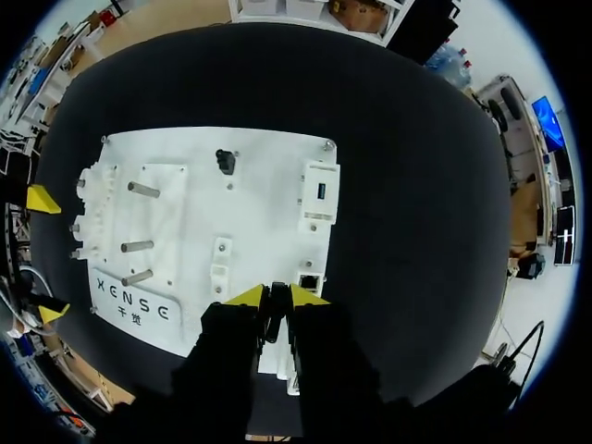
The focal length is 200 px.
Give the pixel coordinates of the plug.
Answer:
(275, 312)

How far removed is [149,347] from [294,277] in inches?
8.13

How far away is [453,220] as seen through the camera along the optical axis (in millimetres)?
185

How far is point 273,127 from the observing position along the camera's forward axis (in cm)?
18.0

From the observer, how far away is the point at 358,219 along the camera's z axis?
0.180m

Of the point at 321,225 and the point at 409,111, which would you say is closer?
the point at 321,225

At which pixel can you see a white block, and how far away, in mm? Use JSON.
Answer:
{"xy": [322, 189], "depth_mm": 153}

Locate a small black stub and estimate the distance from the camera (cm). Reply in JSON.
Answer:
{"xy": [225, 161], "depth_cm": 13.4}

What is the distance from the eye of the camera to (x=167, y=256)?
0.161m

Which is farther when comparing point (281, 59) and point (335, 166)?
point (281, 59)

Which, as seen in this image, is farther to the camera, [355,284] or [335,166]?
[355,284]

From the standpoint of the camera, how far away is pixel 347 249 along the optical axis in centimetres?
17.8

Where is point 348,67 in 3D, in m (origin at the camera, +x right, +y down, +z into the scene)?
(0.081, -0.193, 0.190)

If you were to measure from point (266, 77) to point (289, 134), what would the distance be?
0.087 meters

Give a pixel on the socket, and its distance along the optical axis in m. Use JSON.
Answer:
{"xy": [311, 278], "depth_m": 0.154}

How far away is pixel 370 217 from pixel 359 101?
13.5 cm

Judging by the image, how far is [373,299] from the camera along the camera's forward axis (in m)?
0.177

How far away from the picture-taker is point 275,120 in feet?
0.593

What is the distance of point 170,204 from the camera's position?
16.3 cm

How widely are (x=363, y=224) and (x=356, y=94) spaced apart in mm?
152

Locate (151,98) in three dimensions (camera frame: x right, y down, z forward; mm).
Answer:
(-176, -155, 175)
